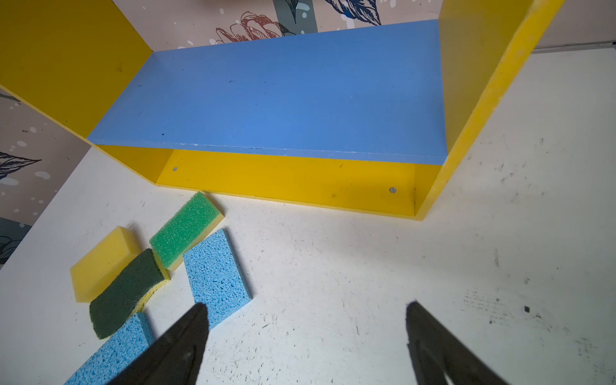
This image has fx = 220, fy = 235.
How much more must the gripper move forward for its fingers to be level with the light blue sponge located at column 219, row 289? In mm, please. The light blue sponge located at column 219, row 289: 159 mm.
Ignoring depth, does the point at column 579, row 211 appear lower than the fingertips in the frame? No.
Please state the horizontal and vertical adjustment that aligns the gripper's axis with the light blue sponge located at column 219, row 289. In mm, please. The alignment correction needed for the light blue sponge located at column 219, row 289 in the tool frame is 125 mm left and 176 mm down.
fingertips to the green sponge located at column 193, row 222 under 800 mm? yes
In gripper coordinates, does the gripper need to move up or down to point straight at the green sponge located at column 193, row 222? For pointing at the green sponge located at column 193, row 222, the required vertical shift in gripper coordinates is down.
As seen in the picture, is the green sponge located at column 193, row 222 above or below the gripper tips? The green sponge located at column 193, row 222 appears above the gripper tips in the picture.
